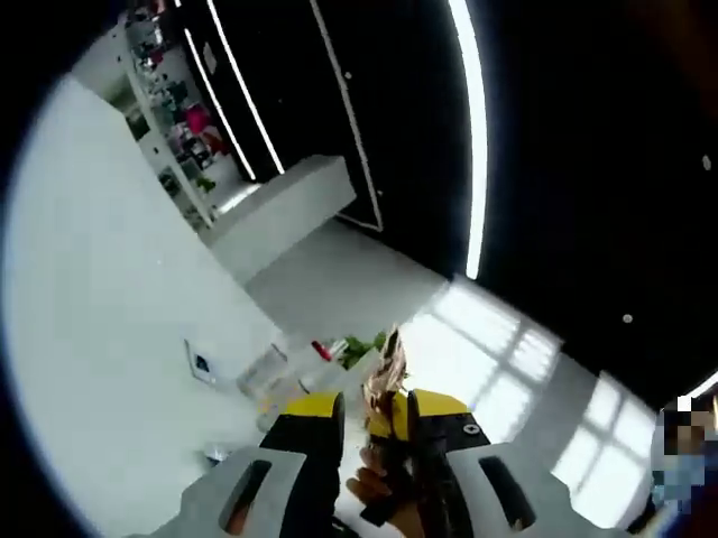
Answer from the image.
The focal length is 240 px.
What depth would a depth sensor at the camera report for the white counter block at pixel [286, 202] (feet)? The depth is 8.6 ft.
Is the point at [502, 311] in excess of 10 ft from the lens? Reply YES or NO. NO.
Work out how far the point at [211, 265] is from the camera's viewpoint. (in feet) Close to 2.2 ft.
